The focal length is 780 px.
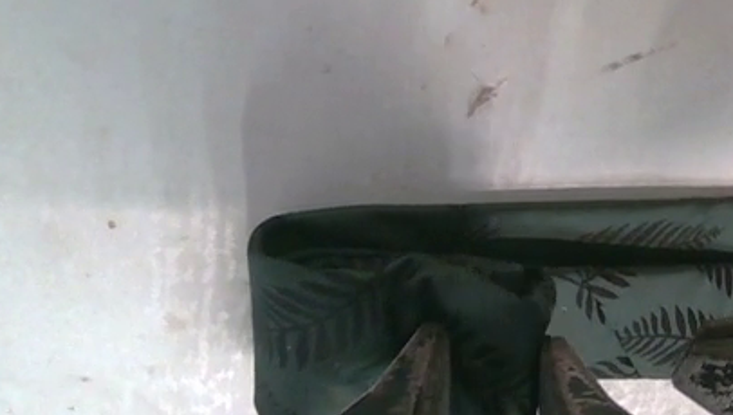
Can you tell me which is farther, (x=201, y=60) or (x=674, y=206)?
(x=674, y=206)

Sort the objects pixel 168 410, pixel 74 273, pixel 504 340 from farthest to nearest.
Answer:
pixel 168 410
pixel 74 273
pixel 504 340

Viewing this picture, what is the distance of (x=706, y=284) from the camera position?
0.579 ft

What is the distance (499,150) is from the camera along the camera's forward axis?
16.0cm

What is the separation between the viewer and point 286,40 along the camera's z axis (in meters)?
0.14

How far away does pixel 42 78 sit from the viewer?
0.459ft

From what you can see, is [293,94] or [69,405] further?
[69,405]

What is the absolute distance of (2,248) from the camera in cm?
15.3

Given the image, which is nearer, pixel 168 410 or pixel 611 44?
pixel 611 44

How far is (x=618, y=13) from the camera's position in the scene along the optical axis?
5.90 inches

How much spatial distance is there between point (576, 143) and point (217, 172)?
0.07 metres

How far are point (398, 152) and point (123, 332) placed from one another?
0.219ft

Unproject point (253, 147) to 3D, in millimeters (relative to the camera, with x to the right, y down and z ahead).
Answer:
(-20, -11, 152)

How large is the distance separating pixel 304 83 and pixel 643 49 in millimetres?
69

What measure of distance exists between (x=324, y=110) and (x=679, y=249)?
0.09m

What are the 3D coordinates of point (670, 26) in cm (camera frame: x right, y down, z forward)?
(6.2, -3.7, 15.3)

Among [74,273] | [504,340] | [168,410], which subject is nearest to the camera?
[504,340]

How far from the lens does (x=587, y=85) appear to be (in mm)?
156

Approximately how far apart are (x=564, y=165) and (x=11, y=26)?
10.4 centimetres

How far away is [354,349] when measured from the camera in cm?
14.8

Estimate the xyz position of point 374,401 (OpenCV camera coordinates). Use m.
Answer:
(0.001, 0.028, 0.112)

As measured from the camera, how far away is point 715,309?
17.9 cm

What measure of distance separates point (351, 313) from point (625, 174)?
70 millimetres
